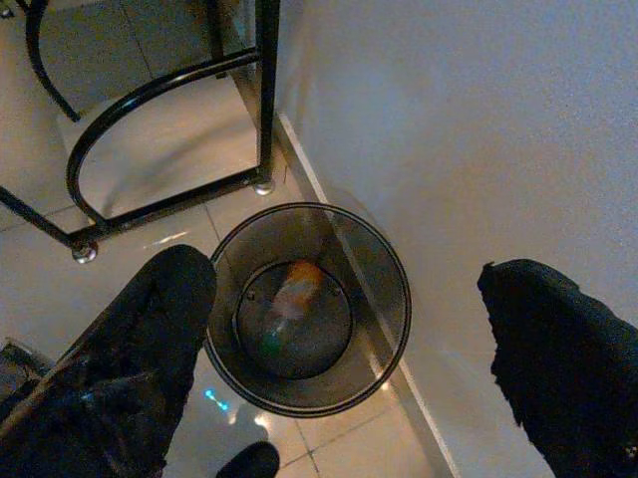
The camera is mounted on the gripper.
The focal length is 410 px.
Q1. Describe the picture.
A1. A dark mesh bin with a little litter in it stands on a floor beside a pale wall and a black frame, with dark gripper fingers at the edges.

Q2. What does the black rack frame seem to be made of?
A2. It seems to be made of black metal tubing.

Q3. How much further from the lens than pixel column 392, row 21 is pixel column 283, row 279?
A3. It's 0.371 meters farther away.

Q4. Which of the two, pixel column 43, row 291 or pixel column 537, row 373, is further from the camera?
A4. Looks like pixel column 43, row 291.

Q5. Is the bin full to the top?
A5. No, it's nearly empty.

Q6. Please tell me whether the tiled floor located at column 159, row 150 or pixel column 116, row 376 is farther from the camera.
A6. Looks like the tiled floor located at column 159, row 150.

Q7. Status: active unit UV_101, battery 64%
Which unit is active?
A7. UV_101

